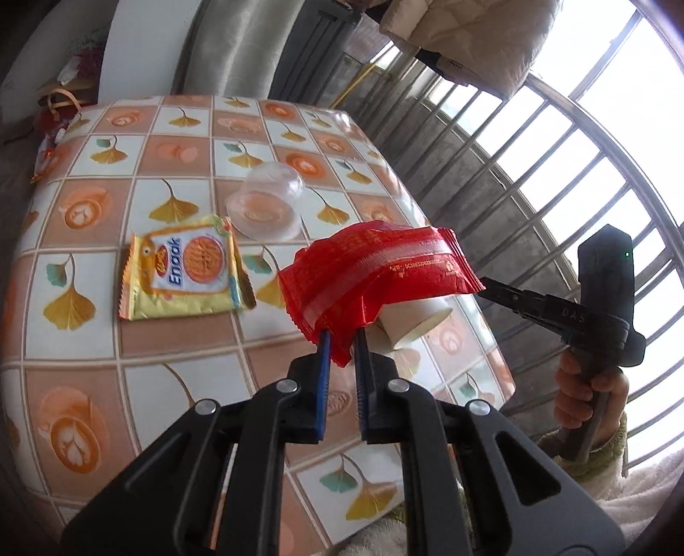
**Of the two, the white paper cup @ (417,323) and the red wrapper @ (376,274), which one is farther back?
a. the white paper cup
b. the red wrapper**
a. the white paper cup

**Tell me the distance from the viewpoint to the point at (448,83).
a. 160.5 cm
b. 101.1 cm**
b. 101.1 cm

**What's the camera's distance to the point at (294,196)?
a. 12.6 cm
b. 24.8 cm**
b. 24.8 cm

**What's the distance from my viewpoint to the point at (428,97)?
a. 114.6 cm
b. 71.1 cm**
a. 114.6 cm

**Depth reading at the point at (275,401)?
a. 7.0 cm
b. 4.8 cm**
a. 7.0 cm

